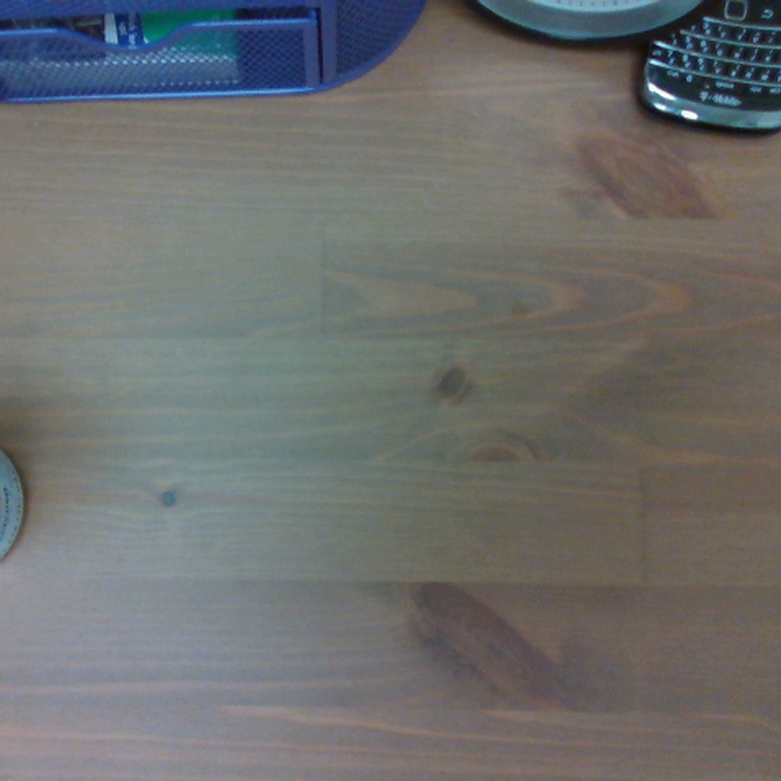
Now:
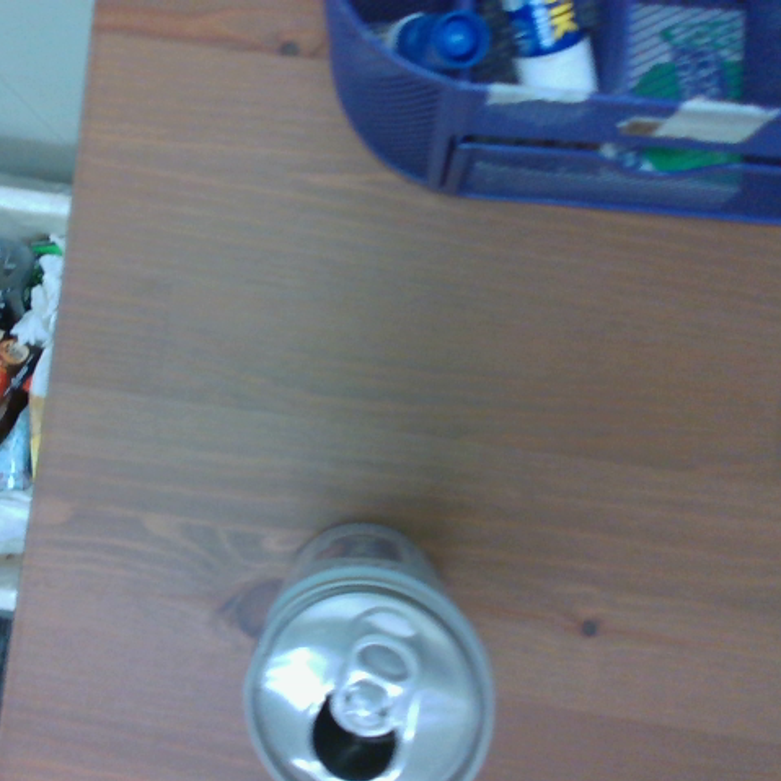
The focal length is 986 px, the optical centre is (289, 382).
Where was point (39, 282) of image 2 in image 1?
out of view
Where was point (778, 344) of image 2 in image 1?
[315, 213]
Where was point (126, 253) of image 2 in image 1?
out of view
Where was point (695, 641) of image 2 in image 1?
[268, 498]
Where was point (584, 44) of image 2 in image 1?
out of view
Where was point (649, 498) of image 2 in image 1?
[214, 370]
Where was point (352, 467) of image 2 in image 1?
out of view
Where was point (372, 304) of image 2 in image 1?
out of view
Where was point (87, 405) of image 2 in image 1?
out of view
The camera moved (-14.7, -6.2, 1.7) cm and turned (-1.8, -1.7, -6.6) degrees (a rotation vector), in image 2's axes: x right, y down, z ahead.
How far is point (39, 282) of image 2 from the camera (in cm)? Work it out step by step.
Match in image 1: out of view, so can't triangulate
Depth by eye ≈ 82.9 cm
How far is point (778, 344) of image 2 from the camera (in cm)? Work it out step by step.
Match in image 1: (315, 213)
Lens distortion: small
With the camera's turn undone = (315, 213) rotated by (1.8, 1.7, 6.6) degrees = (366, 187)
Disparity in x = 366 - 778 = -412 px
Pixels from centre = 366 - 289 = 77 px
Depth = (focal length * move right - pixels from centre * move ahead) / disparity = (986 * (-14.7) - 77 * 1.7) / (-412) = (-14494.2 - 130.9) / (-412) = -14625.1 / (-412) = 35.5 cm
